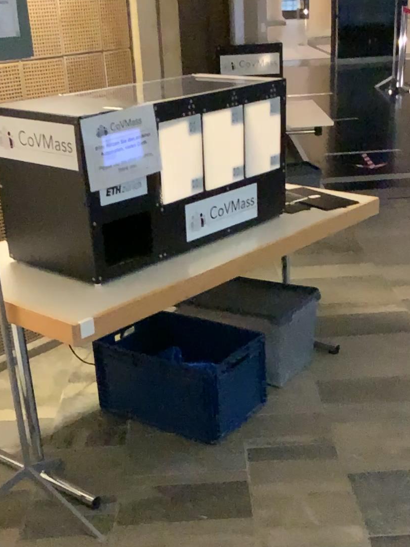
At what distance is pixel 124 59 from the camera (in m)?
4.07

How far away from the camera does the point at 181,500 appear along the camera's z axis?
2.63 meters

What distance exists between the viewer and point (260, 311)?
3.36 metres

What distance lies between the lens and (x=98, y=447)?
2.97m

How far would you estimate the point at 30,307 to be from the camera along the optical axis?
2426mm

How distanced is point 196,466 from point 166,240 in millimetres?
813

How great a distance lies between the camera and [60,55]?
12.2 feet

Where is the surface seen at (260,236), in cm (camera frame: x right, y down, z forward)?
(20, -14, 295)

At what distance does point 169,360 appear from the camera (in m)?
3.07

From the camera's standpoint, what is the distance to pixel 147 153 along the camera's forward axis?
258 centimetres

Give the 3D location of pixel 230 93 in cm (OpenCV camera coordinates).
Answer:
(9, -64, 291)

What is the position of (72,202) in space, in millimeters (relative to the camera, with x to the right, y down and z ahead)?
(-404, -214, 2463)

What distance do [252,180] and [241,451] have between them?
3.30 feet

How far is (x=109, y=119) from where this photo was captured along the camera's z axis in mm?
2483
